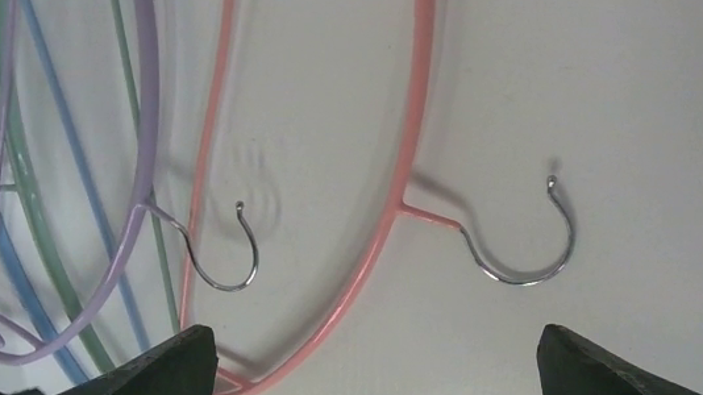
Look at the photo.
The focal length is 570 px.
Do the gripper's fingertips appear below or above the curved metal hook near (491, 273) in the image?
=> below
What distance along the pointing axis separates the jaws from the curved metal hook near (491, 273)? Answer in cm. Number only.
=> 9.0
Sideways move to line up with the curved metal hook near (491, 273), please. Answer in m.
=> right by 0.054
